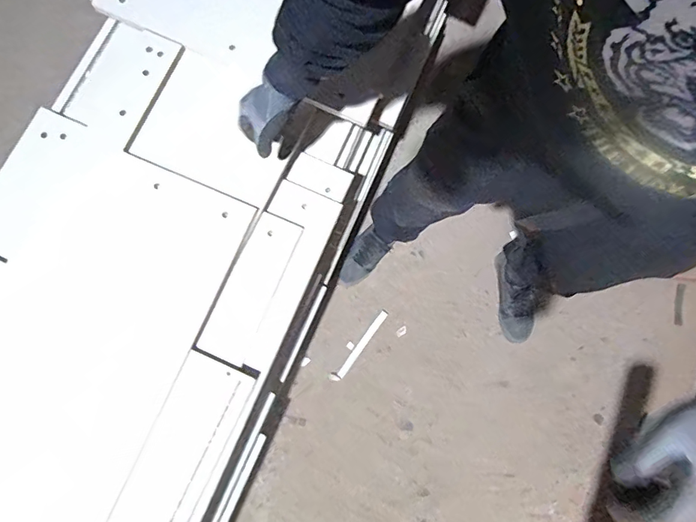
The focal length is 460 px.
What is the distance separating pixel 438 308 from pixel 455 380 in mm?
211

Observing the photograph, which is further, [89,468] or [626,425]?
[626,425]

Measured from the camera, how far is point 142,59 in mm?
854

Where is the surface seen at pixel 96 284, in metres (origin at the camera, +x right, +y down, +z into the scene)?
(-0.417, 0.038, 0.766)

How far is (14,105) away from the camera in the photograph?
1.544 meters

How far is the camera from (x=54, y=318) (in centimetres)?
75.7

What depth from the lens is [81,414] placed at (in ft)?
2.465

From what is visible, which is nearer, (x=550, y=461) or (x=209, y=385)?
(x=209, y=385)

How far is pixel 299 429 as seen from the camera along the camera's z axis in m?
1.245

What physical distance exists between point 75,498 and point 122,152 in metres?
0.571

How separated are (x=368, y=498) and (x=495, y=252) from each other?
2.567 feet

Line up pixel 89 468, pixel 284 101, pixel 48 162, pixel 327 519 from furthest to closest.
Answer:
1. pixel 327 519
2. pixel 48 162
3. pixel 89 468
4. pixel 284 101

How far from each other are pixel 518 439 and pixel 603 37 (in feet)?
4.077

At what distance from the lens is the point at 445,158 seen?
1.955 feet

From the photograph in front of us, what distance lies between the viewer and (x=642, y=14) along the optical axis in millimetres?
226

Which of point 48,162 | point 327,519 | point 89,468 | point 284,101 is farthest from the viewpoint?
point 327,519

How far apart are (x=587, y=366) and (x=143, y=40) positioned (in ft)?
4.542

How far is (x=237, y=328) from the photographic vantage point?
797 mm

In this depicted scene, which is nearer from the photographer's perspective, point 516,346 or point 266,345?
point 266,345

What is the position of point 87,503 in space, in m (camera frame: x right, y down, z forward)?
(-0.408, 0.380, 0.724)

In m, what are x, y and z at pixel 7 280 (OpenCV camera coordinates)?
(-0.563, 0.032, 0.766)

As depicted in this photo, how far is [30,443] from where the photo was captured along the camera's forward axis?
745 millimetres

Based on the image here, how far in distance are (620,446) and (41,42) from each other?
2.289 m
